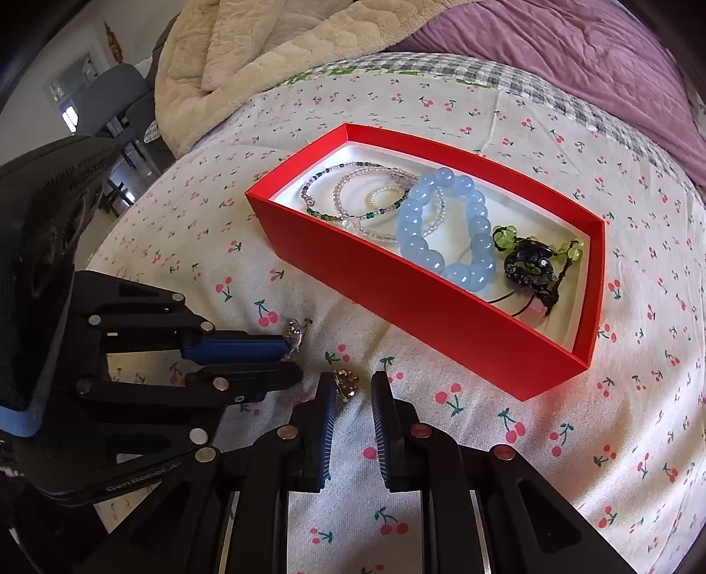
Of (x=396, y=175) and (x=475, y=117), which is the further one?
(x=475, y=117)

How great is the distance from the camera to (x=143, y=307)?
0.363 feet

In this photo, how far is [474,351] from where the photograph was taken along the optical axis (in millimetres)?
108

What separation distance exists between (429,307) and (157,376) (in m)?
0.175

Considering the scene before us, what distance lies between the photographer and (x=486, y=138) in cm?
21.4

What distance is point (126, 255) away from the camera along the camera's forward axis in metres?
0.249

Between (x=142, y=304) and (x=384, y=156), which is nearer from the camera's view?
(x=142, y=304)

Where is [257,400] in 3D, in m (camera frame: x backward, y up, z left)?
(-0.119, -0.043, 0.046)

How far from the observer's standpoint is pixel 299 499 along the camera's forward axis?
0.351 feet

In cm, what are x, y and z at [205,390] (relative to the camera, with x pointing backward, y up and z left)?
(-9.6, -3.3, 6.1)

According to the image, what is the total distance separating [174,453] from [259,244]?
0.482ft

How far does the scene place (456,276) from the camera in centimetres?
9.9

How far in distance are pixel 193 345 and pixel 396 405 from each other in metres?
0.097

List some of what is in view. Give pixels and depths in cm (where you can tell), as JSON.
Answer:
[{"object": "purple quilt", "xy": [574, 57]}, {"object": "red box", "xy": [397, 291], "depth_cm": 11.3}, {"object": "blue bead bracelet", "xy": [445, 224]}, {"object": "gold earring", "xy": [345, 383], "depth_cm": 13.1}, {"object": "silver earring", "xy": [295, 331], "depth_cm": 15.1}, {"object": "beige blanket", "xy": [273, 49]}]

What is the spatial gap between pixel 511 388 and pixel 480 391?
0.053 feet

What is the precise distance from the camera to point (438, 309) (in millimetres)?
102

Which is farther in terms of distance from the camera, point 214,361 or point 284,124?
point 284,124

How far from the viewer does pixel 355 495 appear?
0.108 meters
